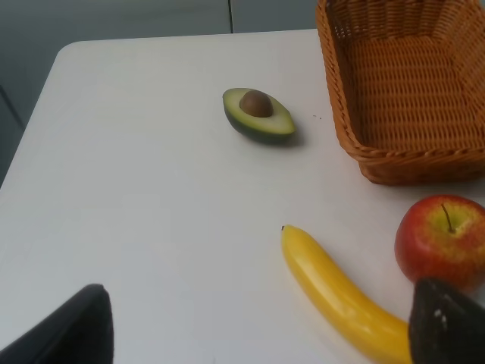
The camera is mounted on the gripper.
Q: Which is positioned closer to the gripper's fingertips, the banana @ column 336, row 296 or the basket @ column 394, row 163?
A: the banana
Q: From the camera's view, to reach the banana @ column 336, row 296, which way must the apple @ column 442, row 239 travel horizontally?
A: left
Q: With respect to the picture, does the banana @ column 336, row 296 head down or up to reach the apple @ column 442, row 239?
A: up
